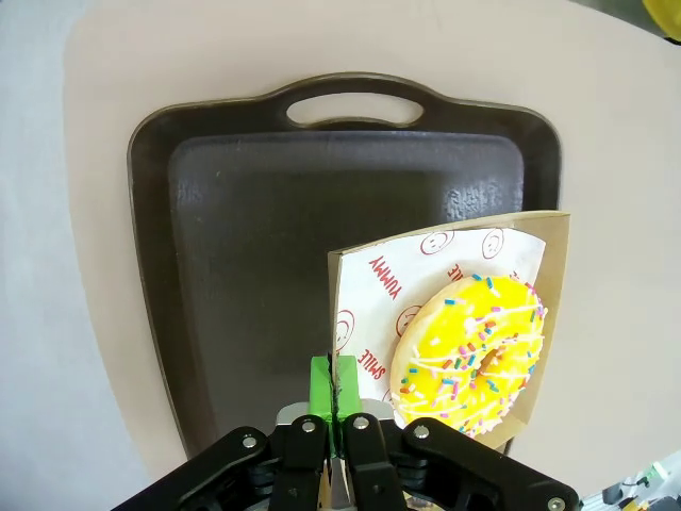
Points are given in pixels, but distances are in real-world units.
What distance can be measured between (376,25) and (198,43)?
12.0 cm

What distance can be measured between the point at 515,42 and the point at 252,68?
0.191 m

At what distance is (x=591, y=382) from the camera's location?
1.076 feet

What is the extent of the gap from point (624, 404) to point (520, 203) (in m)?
0.309

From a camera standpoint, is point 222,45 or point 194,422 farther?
point 194,422

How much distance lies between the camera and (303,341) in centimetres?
27.9

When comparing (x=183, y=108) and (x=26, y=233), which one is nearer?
(x=183, y=108)

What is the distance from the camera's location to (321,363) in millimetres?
137

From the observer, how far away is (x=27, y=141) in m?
0.220

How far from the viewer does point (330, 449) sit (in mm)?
104

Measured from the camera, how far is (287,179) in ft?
0.807

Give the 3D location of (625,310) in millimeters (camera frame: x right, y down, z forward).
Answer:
(284, 50, 307)

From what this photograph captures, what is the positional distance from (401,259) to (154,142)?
0.578 ft

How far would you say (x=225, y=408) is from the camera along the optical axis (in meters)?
0.293

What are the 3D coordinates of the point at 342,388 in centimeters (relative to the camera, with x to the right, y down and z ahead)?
(0.1, 4.3, 12.4)

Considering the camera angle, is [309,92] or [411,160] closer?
[309,92]

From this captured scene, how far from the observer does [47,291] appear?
0.254 meters
